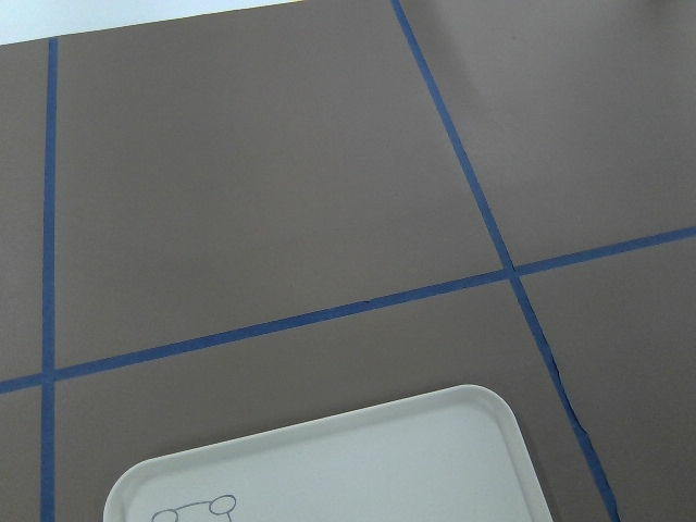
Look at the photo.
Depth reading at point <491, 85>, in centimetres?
approximately 55.6 cm
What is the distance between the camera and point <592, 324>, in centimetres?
approximately 43.6 cm
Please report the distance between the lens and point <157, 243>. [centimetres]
approximately 46.1 cm
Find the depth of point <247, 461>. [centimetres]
approximately 37.9 cm
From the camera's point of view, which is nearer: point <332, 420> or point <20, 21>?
point <332, 420>
